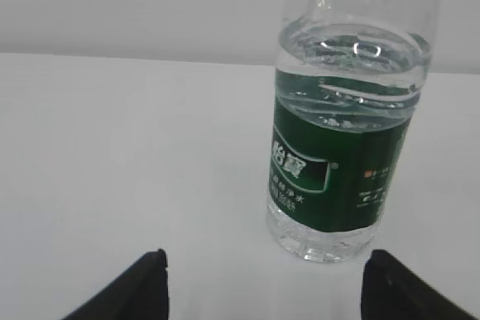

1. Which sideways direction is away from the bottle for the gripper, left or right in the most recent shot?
left
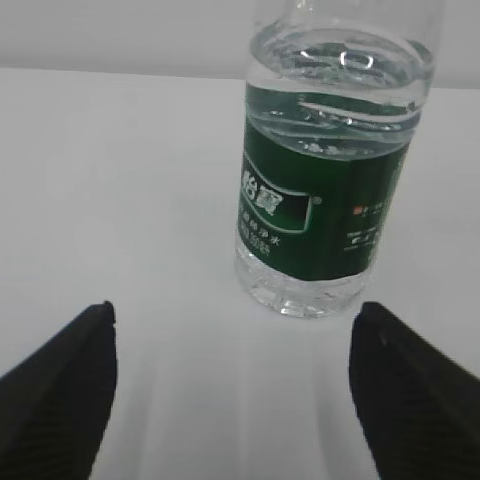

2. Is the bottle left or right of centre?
right
